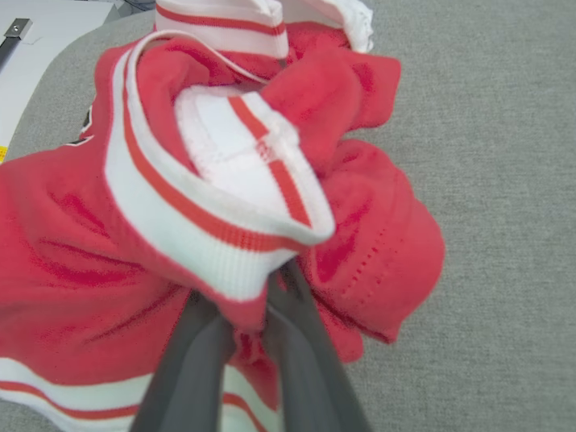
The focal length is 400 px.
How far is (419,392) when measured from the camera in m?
0.154

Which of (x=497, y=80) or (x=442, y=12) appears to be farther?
(x=442, y=12)

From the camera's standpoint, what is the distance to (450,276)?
0.172 meters

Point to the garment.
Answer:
[57, 263]

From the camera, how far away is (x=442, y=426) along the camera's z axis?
150 mm

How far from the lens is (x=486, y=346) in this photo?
0.526ft

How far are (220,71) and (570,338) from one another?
0.545 ft

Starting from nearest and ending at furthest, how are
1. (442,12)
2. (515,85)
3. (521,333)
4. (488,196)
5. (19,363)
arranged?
(19,363), (521,333), (488,196), (515,85), (442,12)

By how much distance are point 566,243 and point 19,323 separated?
8.58 inches

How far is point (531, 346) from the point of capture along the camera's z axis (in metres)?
0.160

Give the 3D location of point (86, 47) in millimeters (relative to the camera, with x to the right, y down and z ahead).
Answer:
(-147, -124, 270)

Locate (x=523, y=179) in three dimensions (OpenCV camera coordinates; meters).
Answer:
(0.104, -0.016, 0.189)

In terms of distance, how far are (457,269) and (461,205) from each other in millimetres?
30

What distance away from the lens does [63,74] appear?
25.8 cm

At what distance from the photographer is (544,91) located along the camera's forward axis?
8.33 inches

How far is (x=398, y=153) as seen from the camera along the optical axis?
0.198 m

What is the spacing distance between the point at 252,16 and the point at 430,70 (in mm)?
118

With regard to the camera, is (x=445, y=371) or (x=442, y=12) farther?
(x=442, y=12)
